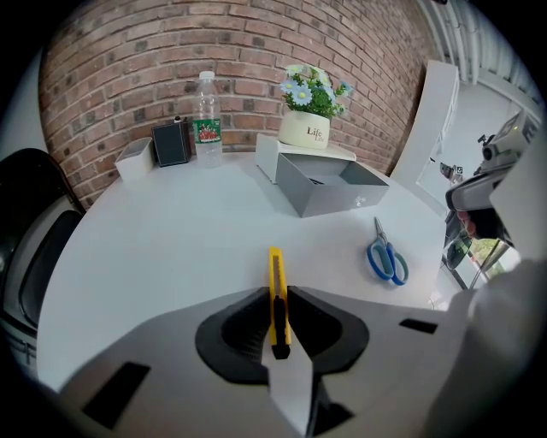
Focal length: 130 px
the white table near (171, 230) depth (from camera) (cm) = 14.3
depth reading for the point at (214, 189) (cm) = 22.7
depth of the scissors near (387, 257) (cm) = 14.3
depth reading for the small black box near (171, 144) (cm) = 26.5
